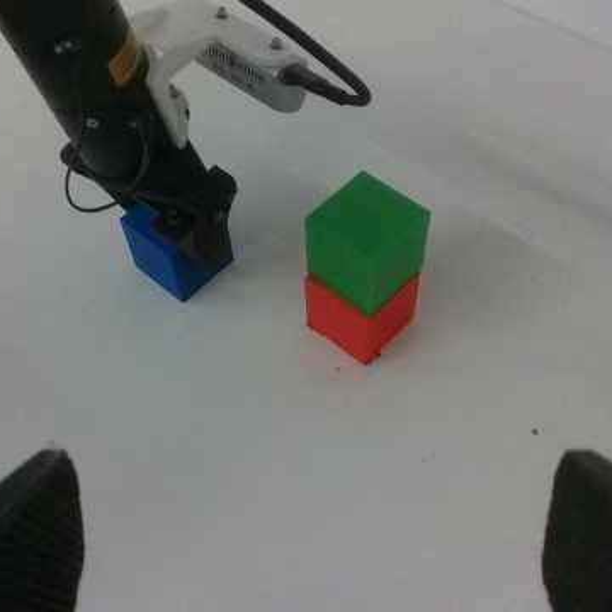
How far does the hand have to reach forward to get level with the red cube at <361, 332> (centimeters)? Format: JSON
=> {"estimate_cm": 32}
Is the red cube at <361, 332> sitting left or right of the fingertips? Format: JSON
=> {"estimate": "right"}
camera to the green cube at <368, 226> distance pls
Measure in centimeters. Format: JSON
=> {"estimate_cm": 41}
